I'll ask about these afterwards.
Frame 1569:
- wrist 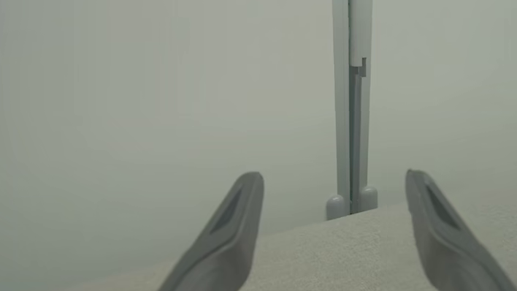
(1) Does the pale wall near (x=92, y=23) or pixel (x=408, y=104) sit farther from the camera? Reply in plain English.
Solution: Probably pixel (x=408, y=104).
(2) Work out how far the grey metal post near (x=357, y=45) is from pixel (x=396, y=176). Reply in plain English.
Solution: Best guess: 28.5 centimeters.
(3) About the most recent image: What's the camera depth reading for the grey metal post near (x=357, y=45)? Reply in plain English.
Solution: The depth is 61.2 centimeters.
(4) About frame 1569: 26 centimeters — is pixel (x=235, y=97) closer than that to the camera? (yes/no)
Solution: No.
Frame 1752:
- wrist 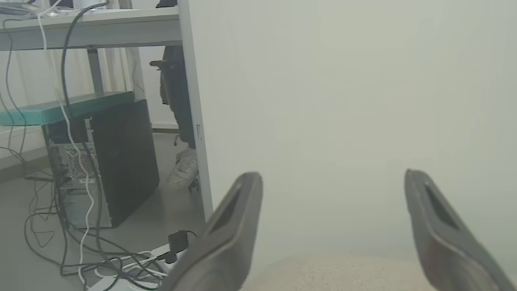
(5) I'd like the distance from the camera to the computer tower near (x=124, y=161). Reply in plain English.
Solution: 172.6 centimeters or so.
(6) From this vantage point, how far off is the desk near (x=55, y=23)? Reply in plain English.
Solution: About 99.5 centimeters from the camera.
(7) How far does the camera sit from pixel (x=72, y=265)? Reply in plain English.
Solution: That's 133.6 centimeters.
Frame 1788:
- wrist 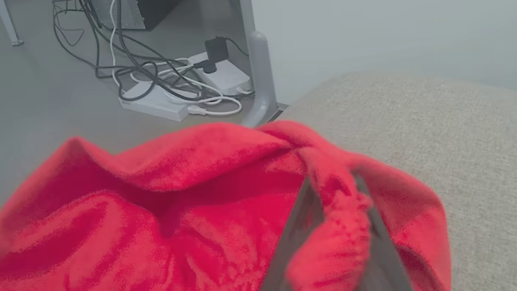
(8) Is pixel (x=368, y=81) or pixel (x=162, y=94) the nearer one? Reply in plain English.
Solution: Pretty sure it's pixel (x=368, y=81).
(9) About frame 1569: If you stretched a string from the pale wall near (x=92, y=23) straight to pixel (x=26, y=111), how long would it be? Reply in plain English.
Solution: About 14.4 centimeters.
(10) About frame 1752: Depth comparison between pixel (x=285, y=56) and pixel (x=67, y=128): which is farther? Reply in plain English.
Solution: Pixel (x=67, y=128) sits farther back.
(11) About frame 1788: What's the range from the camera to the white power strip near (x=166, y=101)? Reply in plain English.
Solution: The camera is 103.0 centimeters from the white power strip near (x=166, y=101).
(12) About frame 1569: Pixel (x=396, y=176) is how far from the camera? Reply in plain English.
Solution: The depth is 71.3 centimeters.
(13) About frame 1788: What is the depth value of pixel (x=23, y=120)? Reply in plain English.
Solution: Maybe 111.8 centimeters.
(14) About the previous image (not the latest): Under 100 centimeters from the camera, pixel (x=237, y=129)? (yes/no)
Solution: Yes.
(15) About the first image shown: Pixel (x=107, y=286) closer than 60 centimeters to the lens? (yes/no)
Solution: Yes.
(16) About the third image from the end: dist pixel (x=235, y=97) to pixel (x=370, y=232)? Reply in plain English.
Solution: The distance is about 32.3 centimeters.
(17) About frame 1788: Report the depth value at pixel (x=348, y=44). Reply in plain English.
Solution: Roughly 65.0 centimeters from the viewpoint.
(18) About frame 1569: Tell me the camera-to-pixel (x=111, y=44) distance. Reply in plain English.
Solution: I'd say 53.2 centimeters.
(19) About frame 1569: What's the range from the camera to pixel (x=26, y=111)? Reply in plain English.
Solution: That's 53.5 centimeters.
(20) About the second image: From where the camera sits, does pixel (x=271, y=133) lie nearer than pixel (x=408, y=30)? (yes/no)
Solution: No.
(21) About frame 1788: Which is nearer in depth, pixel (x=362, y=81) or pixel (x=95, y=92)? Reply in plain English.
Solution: That would be pixel (x=362, y=81).
